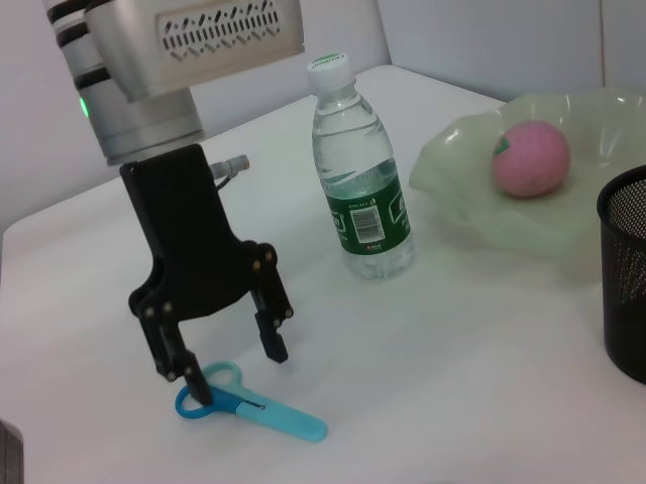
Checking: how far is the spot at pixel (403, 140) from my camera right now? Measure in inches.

28.0 in

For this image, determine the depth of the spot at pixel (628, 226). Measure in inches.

14.3 in

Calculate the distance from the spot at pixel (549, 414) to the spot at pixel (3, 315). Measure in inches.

20.9 in

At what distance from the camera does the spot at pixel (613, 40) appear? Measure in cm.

54.7 cm

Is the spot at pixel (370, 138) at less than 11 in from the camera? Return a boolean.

false

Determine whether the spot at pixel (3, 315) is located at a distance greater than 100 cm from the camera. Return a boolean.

false

